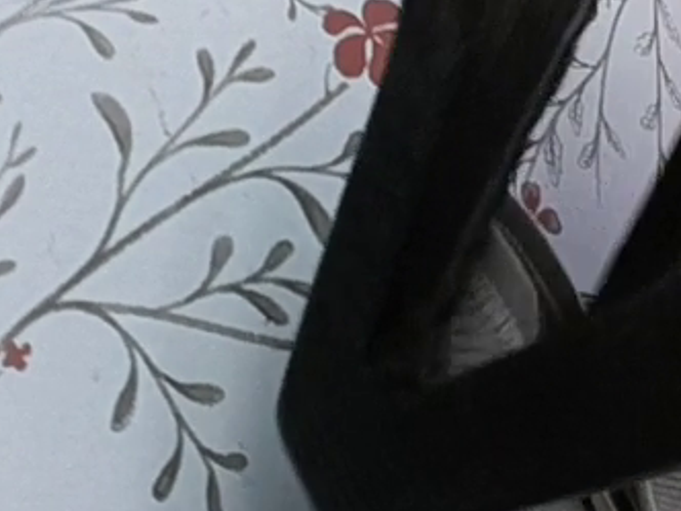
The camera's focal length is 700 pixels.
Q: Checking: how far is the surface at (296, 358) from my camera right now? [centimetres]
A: About 6.5 cm
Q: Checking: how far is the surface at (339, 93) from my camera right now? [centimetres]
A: About 12.0 cm
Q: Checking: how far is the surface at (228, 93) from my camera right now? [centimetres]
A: About 11.2 cm
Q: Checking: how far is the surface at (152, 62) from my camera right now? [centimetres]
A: About 10.7 cm
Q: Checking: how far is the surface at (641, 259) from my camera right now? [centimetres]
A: About 9.5 cm
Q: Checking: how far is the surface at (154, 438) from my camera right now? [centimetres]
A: About 9.5 cm
